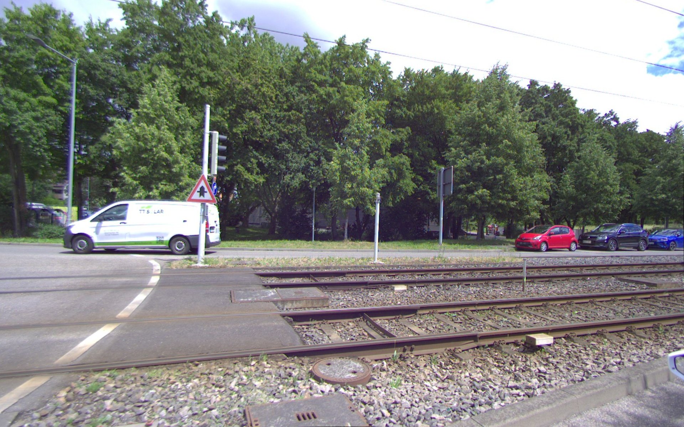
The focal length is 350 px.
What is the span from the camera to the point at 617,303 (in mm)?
6822

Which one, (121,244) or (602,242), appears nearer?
(121,244)

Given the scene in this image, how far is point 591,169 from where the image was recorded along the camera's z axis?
2482cm

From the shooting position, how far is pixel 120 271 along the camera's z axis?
7544 millimetres

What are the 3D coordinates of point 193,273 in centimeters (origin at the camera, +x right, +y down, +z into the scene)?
(-326, 119, 755)

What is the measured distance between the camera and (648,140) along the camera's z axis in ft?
127

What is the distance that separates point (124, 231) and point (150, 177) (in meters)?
6.12

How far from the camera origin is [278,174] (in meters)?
22.8

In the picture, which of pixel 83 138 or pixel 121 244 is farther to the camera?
pixel 83 138

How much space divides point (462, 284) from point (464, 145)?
1540 centimetres

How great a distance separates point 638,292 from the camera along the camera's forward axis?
315 inches

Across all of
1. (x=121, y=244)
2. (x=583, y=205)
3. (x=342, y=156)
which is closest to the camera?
(x=121, y=244)

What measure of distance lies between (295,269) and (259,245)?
6.78 metres

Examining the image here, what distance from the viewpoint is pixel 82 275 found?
7009 millimetres

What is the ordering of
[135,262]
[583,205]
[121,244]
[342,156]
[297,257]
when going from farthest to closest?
[583,205] > [342,156] > [121,244] > [297,257] > [135,262]

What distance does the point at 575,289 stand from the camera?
24.1 ft

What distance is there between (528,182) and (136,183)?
2245 centimetres

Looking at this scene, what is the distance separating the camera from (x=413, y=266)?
397 inches

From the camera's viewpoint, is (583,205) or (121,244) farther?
(583,205)

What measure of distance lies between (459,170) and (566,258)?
9022 millimetres

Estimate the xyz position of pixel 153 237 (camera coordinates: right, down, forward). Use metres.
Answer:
(-6.64, 0.72, 12.16)

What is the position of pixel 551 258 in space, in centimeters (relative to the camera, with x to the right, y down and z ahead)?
(780, 153, 1324)

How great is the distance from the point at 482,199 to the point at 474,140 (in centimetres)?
389
